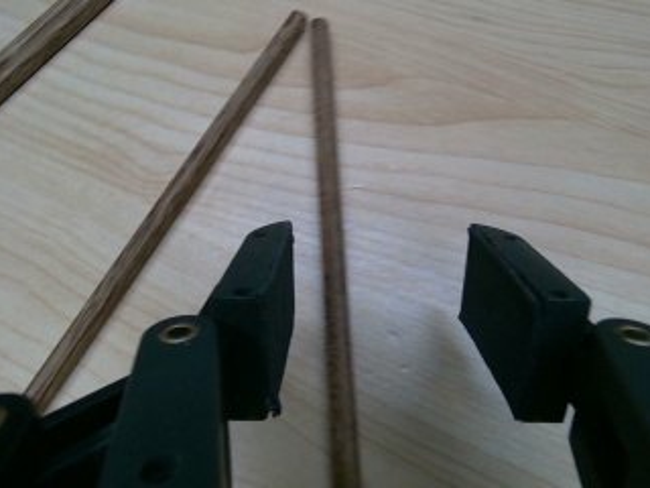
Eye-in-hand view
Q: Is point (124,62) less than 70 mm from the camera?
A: nope
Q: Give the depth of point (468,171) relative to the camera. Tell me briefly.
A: The depth is 141 mm.
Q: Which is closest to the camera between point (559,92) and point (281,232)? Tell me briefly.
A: Point (281,232) is closer.
